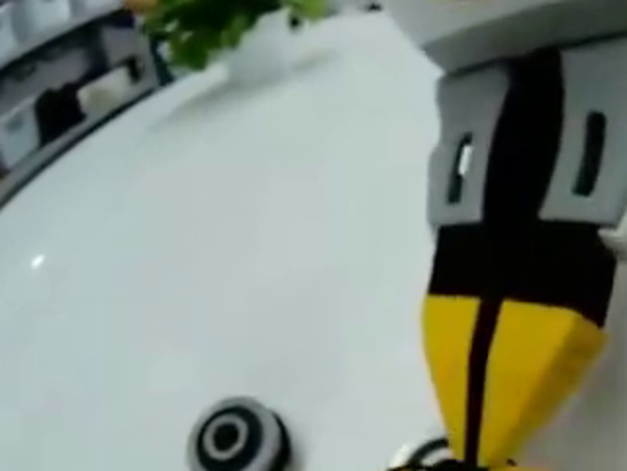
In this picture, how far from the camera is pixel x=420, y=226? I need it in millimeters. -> 249 millimeters
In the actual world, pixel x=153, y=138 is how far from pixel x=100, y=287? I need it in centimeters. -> 44.3 centimeters
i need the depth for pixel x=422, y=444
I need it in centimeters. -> 12.8 centimeters
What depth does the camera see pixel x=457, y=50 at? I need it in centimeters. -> 12.6 centimeters
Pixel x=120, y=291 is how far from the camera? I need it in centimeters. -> 30.5 centimeters
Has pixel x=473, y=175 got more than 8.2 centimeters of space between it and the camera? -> yep
